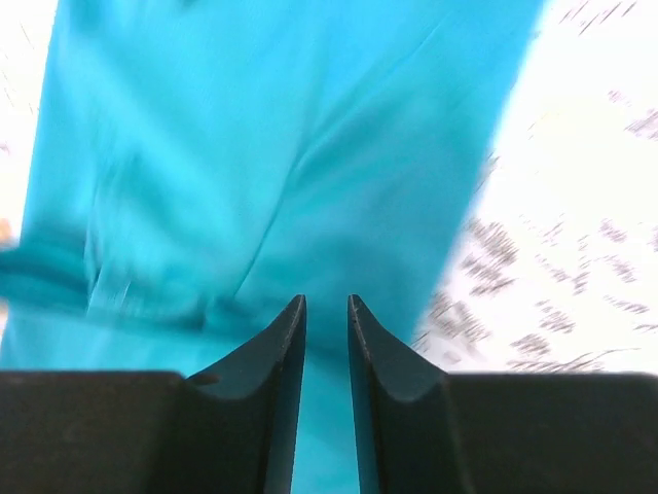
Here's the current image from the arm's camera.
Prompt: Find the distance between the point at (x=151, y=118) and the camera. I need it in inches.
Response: 8.2 inches

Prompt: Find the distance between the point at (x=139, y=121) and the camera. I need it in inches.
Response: 8.3 inches

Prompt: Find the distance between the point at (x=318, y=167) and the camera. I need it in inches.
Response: 7.4 inches

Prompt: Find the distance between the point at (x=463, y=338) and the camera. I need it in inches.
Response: 7.1 inches

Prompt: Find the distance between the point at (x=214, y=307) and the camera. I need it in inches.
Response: 8.4 inches

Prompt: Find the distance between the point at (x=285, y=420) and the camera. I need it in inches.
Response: 3.7 inches

